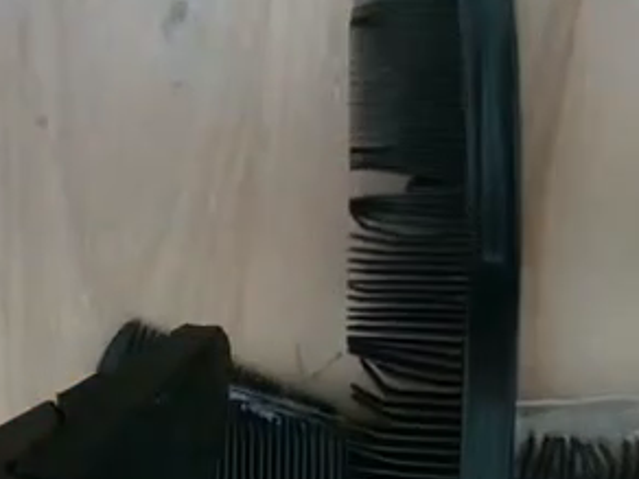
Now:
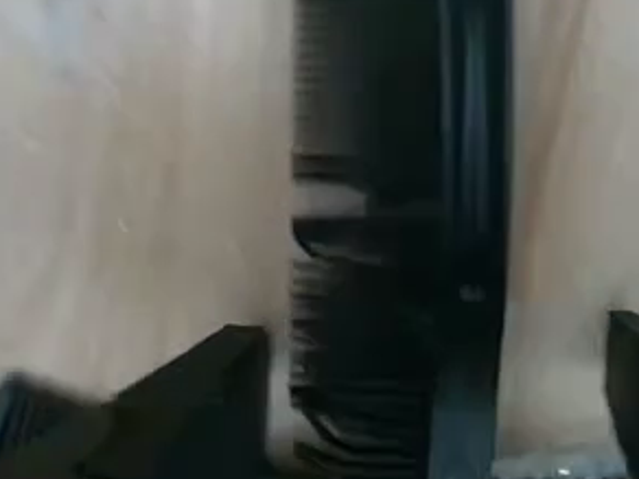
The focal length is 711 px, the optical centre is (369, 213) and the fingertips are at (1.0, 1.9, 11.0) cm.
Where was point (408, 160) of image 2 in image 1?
[438, 153]
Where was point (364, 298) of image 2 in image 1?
[404, 262]
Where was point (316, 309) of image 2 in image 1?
[365, 272]
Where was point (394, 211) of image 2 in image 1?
[429, 190]
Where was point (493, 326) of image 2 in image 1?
[512, 289]
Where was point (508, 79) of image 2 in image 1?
[514, 81]
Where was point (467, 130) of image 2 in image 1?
[484, 125]
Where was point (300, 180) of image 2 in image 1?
[354, 167]
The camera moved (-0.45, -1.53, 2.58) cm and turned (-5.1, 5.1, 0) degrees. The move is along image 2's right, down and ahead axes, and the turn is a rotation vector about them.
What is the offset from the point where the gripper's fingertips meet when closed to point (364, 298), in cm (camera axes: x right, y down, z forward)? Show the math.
In image 1: (404, 262)
Lens distortion: small
With the camera's turn undone = (404, 262) rotated by (5.1, -5.1, 0) degrees = (341, 199)
Shift in y = 199 − 298 = -99 px
Pixels from centre = 199 − 213 = -14 px
Depth = (focal length × move down − pixels from centre × move ahead) / shift = (711 × (-1.53) − (-14) × 2.58) / (-99) = (-1087.83 − (-36.12)) / (-99) = -1051.71 / (-99) = 10.6 cm
Right of the camera = (x − centre x) × depth / focal length = (364 − 369) × 10.6 / 711 = -0.1 cm
Down from the camera = (y − centre y) × depth / focal length = (298 − 213) × 10.6 / 711 = 1.3 cm
Offset = (right, down, depth) − fingertips = (-0.1, 1.3, 10.6) − (1.0, 1.9, 11.0) = (-1.1, -0.6, -0.4) cm
Between the fingers? yes
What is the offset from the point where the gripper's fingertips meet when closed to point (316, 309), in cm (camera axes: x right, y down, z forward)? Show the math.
In image 1: (365, 272)
Lens distortion: small
With the camera's turn undone = (365, 272) rotated by (5.1, -5.1, 0) degrees = (302, 209)
Shift in y = 209 − 309 = -100 px
Pixels from centre = 209 − 213 = -4 px
Depth = (focal length × move down − pixels from centre × move ahead) / shift = (711 × (-1.53) − (-4) × 2.58) / (-100) = (-1087.83 − (-10.32)) / (-100) = -1077.51 / (-100) = 10.8 cm
Right of the camera = (x − centre x) × depth / focal length = (316 − 369) × 10.8 / 711 = -0.8 cm
Down from the camera = (y − centre y) × depth / focal length = (309 − 213) × 10.8 / 711 = 1.5 cm
Offset = (right, down, depth) − fingertips = (-0.8, 1.5, 10.8) − (1.0, 1.9, 11.0) = (-1.8, -0.4, -0.2) cm
Between the fingers? yes
